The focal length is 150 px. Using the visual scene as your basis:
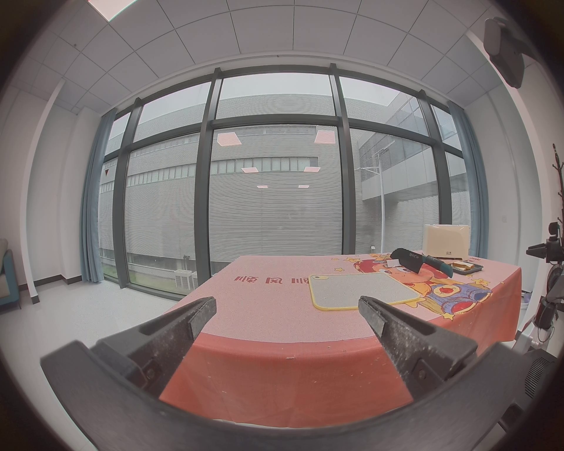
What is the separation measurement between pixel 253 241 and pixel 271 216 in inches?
12.62

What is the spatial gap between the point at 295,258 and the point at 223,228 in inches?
42.76

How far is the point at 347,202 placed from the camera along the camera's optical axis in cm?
139.7

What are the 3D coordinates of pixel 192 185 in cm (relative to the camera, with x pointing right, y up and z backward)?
(-98.0, 43.1, -153.6)

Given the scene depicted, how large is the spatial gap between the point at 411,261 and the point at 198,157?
1.838 meters

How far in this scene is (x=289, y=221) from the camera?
1541mm

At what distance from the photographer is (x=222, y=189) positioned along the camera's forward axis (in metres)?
1.553

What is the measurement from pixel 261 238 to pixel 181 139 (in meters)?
1.551

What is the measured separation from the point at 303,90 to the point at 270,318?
7.164 ft

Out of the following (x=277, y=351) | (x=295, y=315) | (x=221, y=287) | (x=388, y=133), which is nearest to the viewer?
(x=277, y=351)

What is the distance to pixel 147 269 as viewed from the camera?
158.7cm

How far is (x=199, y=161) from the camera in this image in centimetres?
140.3

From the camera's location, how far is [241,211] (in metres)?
1.554

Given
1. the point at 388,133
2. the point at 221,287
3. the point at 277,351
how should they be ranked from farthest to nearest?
the point at 388,133 → the point at 221,287 → the point at 277,351

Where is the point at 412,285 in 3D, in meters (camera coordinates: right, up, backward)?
(0.368, -0.171, -0.331)

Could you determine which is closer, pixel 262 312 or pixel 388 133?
pixel 262 312

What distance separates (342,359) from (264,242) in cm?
141.5

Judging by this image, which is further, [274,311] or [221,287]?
[221,287]

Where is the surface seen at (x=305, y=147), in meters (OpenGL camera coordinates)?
(0.257, 0.810, -1.508)

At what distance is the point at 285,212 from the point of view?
5.055ft

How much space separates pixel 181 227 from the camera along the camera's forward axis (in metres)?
1.551

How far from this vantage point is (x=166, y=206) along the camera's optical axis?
5.107 ft

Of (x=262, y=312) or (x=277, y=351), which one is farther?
(x=262, y=312)
